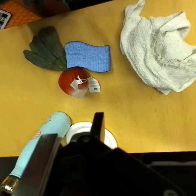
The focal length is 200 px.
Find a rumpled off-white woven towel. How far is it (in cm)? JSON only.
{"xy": [165, 54], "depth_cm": 41.1}
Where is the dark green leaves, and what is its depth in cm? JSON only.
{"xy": [46, 50], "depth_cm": 51.4}
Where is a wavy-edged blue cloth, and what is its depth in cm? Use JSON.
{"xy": [88, 56], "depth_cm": 50.1}
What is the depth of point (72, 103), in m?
0.613
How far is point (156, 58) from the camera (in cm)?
42.4
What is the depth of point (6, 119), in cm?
70.9
